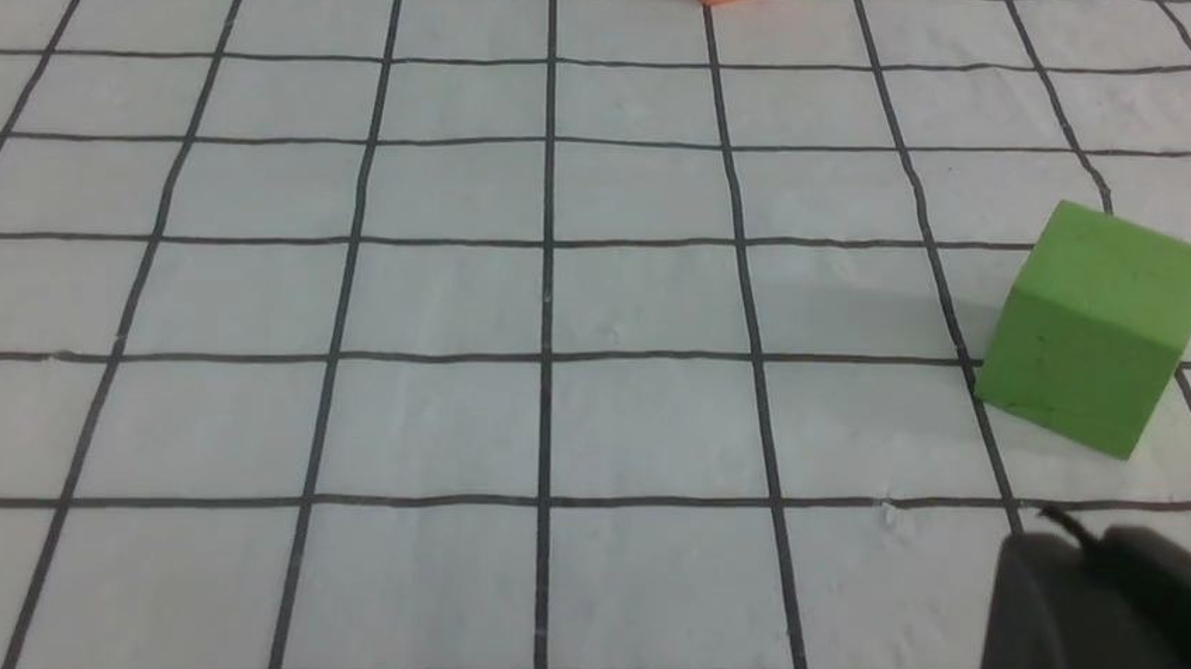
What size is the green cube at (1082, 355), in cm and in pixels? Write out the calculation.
Physical span ≈ 4.8 cm
Edge pixels: (1052, 429), (1136, 225)
Apparent span = √((1136 - 1052)² + (429 - 225)²) = 221 px
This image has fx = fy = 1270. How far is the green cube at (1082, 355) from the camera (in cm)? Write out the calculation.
Depth = focal length × physical span / apparent span = 1270 × 4.8 / 221 = 27.6 cm
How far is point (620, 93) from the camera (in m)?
0.372
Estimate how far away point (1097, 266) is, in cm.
27.0
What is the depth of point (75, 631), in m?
0.243
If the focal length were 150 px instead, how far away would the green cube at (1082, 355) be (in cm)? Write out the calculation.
Depth = focal length × physical span / apparent span = 150 × 4.8 / 221 = 3.3 cm
